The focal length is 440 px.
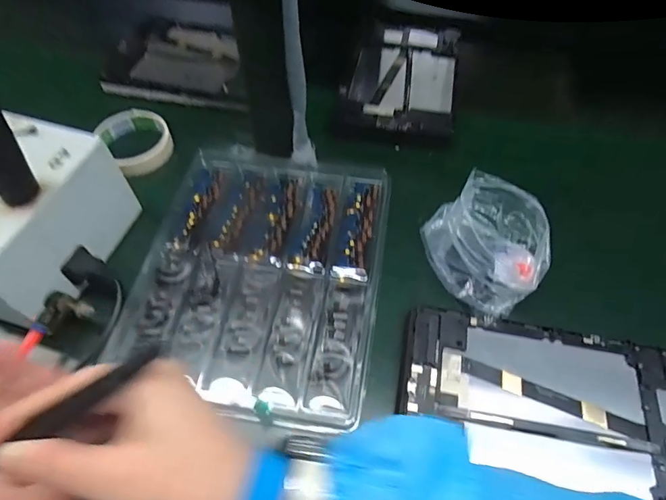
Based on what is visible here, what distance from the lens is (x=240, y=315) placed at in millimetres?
405

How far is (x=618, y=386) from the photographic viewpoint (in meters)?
0.354

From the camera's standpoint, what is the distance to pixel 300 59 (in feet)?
1.381

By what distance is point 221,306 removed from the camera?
409 mm

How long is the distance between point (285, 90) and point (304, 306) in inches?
8.60

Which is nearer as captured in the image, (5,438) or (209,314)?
(5,438)

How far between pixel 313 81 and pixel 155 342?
53.6 centimetres

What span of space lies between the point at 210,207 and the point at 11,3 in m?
1.257

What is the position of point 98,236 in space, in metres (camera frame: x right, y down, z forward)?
(-0.228, -0.013, 0.428)

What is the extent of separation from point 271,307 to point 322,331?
53 mm

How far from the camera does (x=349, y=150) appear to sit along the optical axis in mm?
524

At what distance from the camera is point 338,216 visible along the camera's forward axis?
46.5 centimetres

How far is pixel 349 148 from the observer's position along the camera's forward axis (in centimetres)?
52.6

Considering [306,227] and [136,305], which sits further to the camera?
[306,227]

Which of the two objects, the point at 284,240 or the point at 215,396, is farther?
the point at 284,240

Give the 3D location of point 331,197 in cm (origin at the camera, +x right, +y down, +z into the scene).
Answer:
(-0.2, -5.7, 48.1)

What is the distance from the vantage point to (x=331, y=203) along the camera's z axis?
476 millimetres

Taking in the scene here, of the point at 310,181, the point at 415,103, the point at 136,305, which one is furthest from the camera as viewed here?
the point at 415,103

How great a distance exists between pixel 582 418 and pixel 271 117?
0.401m

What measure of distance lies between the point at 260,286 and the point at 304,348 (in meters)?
0.075

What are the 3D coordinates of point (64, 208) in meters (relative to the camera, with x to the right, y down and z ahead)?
(-0.234, -0.036, 0.383)

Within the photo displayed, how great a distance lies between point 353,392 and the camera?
367 mm

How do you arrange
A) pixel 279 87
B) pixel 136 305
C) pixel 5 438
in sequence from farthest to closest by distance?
pixel 279 87, pixel 136 305, pixel 5 438
